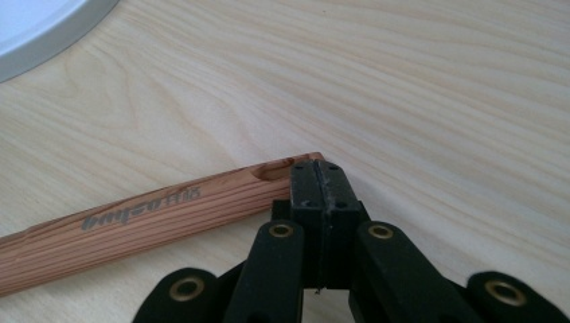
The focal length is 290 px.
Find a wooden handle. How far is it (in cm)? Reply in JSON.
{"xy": [89, 238], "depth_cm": 10.3}
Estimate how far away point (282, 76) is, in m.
0.144
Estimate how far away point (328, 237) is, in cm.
7.4
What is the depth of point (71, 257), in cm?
10.3
